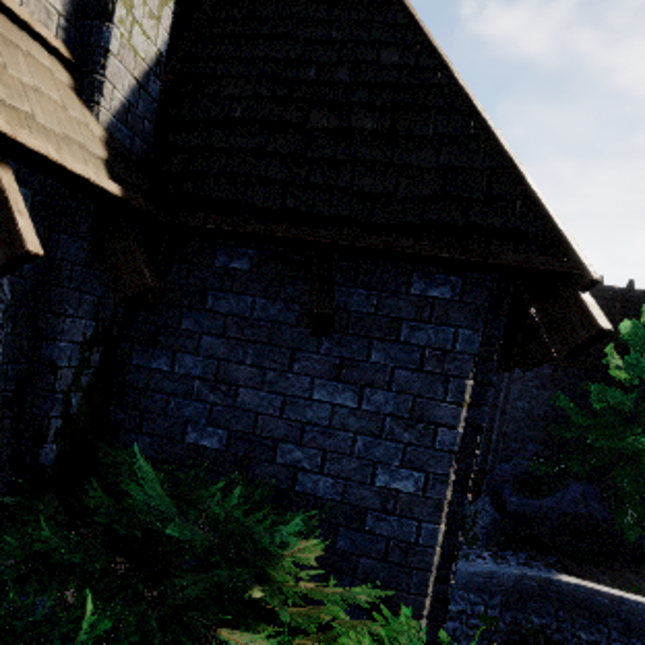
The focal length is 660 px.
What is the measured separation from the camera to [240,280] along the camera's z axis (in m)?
5.43

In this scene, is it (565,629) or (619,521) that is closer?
(565,629)

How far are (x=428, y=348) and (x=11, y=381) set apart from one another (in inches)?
120

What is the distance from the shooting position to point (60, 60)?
14.1ft

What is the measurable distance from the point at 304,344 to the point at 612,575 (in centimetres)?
1838

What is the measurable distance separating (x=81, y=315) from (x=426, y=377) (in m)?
2.63

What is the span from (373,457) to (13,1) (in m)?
3.92

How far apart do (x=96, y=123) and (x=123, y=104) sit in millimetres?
434

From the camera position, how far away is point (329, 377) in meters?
5.28

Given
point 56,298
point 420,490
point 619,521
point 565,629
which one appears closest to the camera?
point 56,298

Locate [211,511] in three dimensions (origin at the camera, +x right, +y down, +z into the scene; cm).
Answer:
(-71, 120, 401)

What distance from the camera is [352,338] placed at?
17.3ft

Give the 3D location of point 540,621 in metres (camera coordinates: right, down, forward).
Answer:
(5.02, 7.13, 16.12)

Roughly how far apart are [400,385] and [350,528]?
119 cm

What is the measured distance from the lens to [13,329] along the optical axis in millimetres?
4167

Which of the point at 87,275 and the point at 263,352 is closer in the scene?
the point at 87,275

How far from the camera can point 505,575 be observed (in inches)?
636

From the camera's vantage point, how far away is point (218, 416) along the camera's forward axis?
539cm

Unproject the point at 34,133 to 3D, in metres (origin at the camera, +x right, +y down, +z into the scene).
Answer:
(-1.56, -1.00, 3.43)

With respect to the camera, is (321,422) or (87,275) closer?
(87,275)

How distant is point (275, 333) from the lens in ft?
17.6

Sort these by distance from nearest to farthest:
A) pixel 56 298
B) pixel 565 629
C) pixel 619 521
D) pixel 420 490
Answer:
pixel 56 298 < pixel 420 490 < pixel 565 629 < pixel 619 521

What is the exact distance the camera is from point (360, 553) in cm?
516
